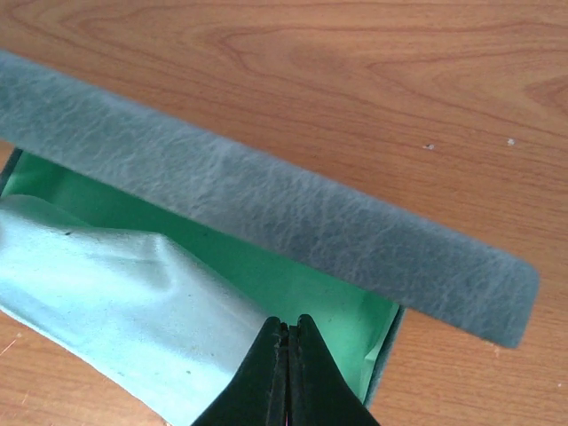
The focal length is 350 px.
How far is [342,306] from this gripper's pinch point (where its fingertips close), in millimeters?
49

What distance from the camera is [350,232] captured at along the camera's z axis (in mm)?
64

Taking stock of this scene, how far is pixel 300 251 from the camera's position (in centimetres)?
6.5

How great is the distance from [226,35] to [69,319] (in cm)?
13.2

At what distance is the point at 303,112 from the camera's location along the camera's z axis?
15.1 centimetres

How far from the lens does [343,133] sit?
150mm

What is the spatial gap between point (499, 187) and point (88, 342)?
17.3cm

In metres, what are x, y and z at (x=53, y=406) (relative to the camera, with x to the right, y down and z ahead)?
(-0.093, 0.079, 0.139)

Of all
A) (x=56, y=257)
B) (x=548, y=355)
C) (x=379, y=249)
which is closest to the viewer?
(x=379, y=249)

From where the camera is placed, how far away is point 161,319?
0.380ft

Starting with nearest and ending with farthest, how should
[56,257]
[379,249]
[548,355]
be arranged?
[379,249] < [56,257] < [548,355]

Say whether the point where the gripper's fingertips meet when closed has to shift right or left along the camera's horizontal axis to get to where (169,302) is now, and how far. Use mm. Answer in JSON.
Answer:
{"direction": "left", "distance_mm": 39}

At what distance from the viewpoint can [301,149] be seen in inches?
5.88

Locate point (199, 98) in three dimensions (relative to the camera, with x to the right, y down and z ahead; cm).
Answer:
(-3.7, -5.0, 15.3)

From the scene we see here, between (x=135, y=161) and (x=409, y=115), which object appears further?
(x=409, y=115)

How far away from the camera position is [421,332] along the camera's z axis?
14.0 centimetres

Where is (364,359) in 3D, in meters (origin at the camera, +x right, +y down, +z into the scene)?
(0.030, 0.056, 0.129)

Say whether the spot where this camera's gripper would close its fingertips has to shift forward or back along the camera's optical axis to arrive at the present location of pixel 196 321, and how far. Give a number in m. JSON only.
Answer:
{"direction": "forward", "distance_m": 0.018}

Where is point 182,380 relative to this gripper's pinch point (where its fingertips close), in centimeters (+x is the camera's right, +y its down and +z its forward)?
(-3.6, 2.6, 2.3)

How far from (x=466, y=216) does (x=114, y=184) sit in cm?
13.5

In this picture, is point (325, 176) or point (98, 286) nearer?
point (98, 286)

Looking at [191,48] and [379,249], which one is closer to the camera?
[379,249]

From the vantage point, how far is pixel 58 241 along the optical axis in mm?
107

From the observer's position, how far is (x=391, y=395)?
138mm

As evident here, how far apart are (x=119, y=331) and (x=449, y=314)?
0.107m

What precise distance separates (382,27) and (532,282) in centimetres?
13.3
